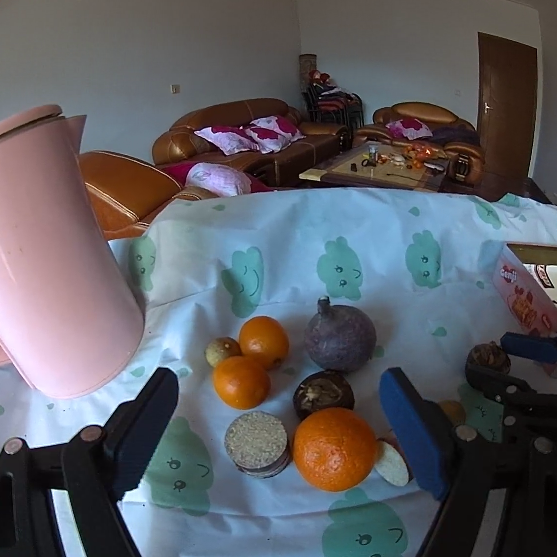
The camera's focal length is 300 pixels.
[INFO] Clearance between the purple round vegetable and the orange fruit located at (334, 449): 1.7 in
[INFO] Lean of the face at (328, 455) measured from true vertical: 48 deg
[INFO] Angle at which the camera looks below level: 35 deg
